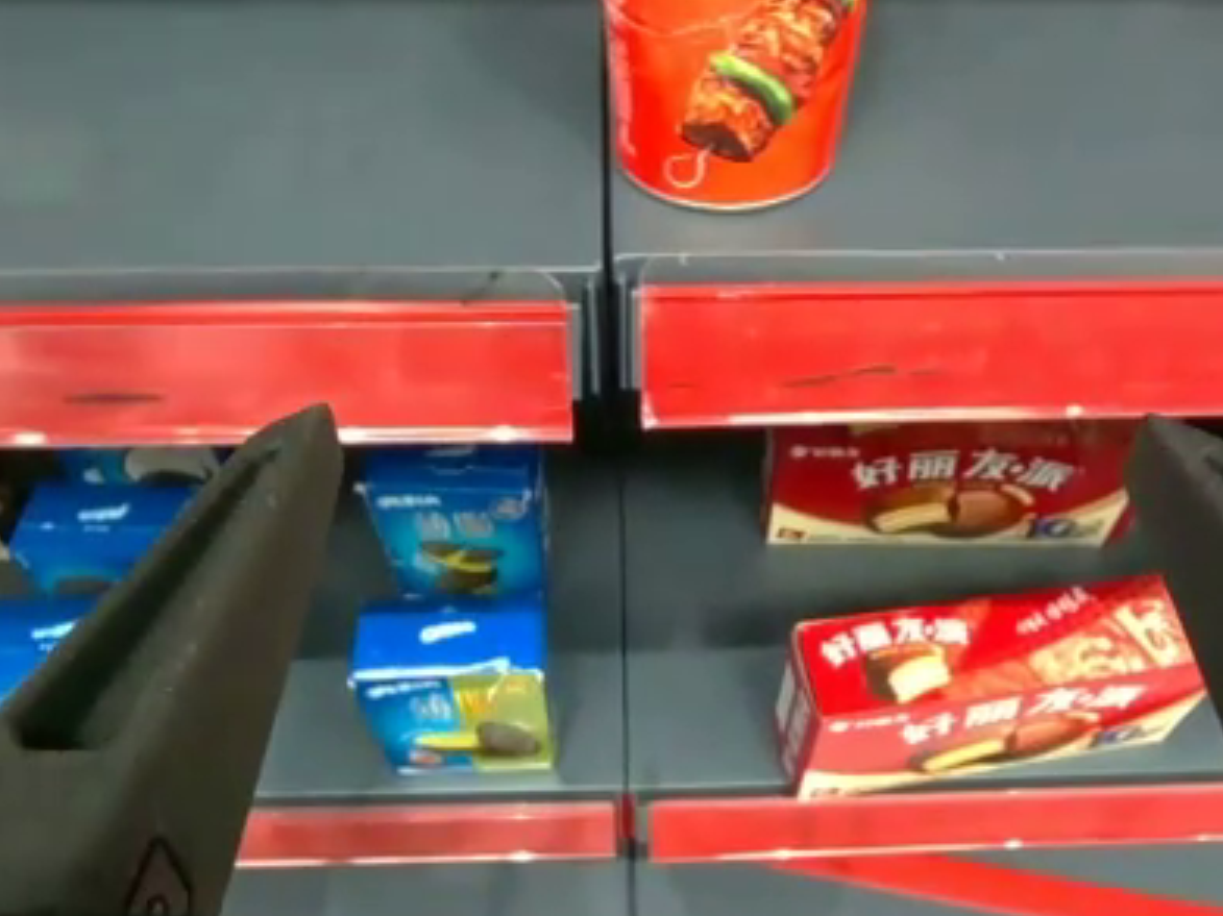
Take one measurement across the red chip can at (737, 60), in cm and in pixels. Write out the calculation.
True size ≈ 6.2 cm
Edges: (611, 60), (852, 60)
Size in the image = 852 − 611 = 241 px
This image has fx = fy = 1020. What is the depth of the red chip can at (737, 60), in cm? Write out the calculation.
Depth = focal length × true size / size in the image = 1020 × 6.2 / 241 = 26.2 cm
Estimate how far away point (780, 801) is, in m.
0.626
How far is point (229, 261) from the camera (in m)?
0.276
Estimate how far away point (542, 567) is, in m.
0.626
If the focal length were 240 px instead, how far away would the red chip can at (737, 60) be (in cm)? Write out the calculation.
Depth = focal length × true size / size in the image = 240 × 6.2 / 241 = 6.2 cm
